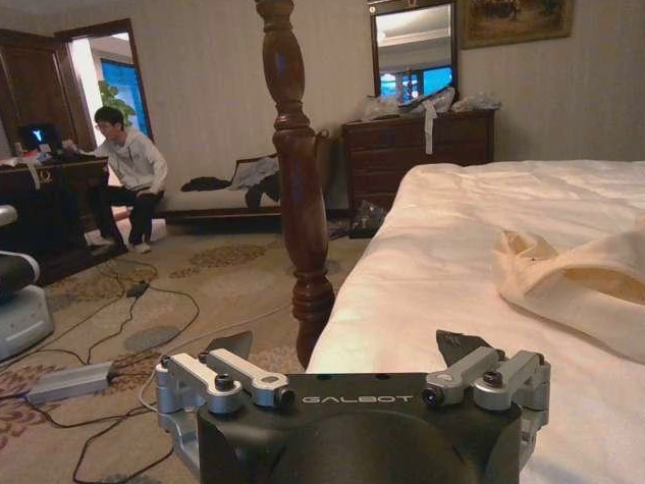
<question>So which is further, the pale power strip at (72,380) or the patterned carpet at (191,304)?</question>
<answer>patterned carpet</answer>
<question>I need to know which is nearer the camera, the clothes at (582,287) or the bed at (454,253).</question>
<answer>clothes</answer>
<question>Depth reading at the dark dresser at (419,154) in m? Digits only.</question>
<answer>3.23</answer>
